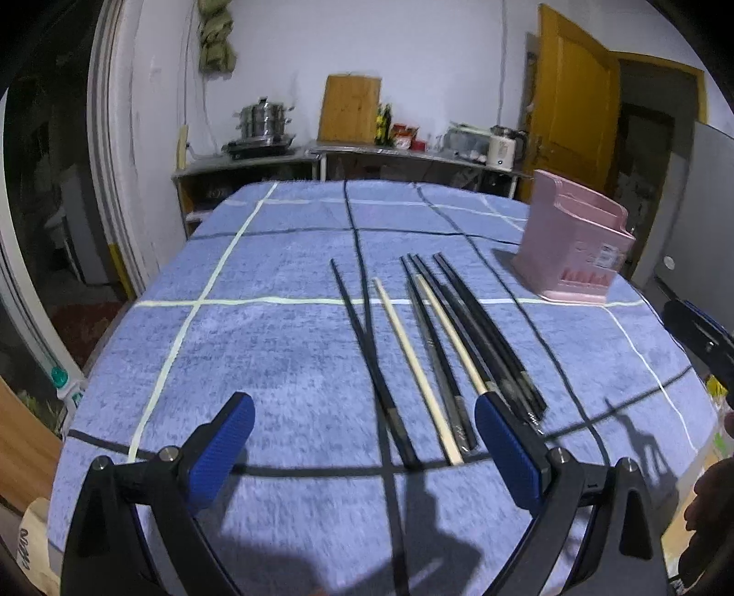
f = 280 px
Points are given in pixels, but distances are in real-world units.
Checking: how far is the spot at pixel (176, 369) from the spot at pixel (380, 504)?
About 166 millimeters apart.

Would the spot at pixel (176, 369) be farther from the viewpoint than the spot at pixel (380, 504)? True or false?
true

Which has the lower depth value, the spot at pixel (236, 501) or the spot at pixel (350, 223)?
The spot at pixel (236, 501) is closer to the camera.

How far into the scene is the spot at pixel (361, 250), counting from the camera?
It's roughly 332 millimeters from the lens.

Based on this photo, what's the distance between the spot at pixel (486, 248) and the spot at pixel (350, 223)?
About 202 millimeters apart.

In this picture, how far from the camera is the spot at pixel (486, 248)?
Approximately 367 millimeters.

From this vantage point, how far off is the spot at pixel (286, 370)?
That's 187 millimeters.

